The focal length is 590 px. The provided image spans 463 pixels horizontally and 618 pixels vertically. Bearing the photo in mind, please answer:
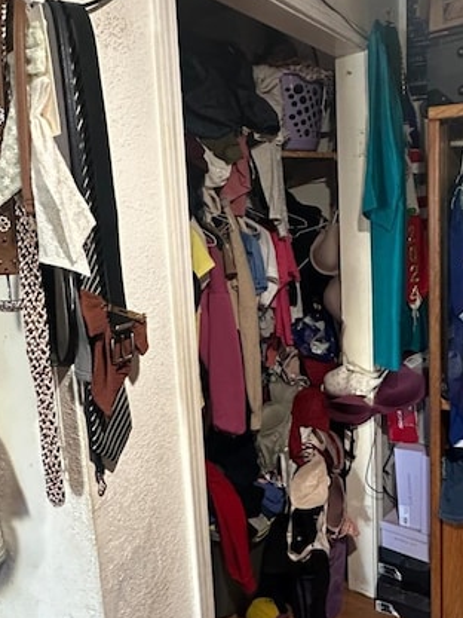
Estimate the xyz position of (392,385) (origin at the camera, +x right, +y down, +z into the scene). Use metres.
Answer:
(0.56, 0.26, 1.97)

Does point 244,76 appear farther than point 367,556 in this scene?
No

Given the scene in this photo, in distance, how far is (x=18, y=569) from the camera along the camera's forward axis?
1.22 m

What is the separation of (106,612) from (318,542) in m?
1.10

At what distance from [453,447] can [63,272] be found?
1392 millimetres

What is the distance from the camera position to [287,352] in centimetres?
211

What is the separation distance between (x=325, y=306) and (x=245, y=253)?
0.49 metres

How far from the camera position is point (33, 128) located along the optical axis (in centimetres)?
87

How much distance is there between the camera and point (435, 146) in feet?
5.44

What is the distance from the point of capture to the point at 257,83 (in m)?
1.91

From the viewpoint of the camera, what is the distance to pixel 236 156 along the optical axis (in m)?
1.77

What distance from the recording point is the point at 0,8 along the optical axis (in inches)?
33.9

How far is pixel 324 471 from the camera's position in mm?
2038

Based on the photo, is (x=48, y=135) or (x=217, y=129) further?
(x=217, y=129)

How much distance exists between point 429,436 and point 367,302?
1.62 ft

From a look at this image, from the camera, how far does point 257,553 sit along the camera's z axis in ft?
7.24

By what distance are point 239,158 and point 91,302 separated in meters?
0.98

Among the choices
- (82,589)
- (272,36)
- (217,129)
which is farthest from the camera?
(272,36)

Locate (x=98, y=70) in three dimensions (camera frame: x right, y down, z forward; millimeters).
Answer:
(-201, -374, 947)

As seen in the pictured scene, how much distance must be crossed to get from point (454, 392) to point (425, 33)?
121cm

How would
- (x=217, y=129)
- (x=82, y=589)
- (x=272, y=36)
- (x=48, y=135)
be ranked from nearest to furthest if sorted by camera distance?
(x=48, y=135) < (x=82, y=589) < (x=217, y=129) < (x=272, y=36)

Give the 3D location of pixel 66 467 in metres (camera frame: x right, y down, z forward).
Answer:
(-0.27, 0.26, 1.06)

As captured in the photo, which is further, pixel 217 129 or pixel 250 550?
pixel 250 550
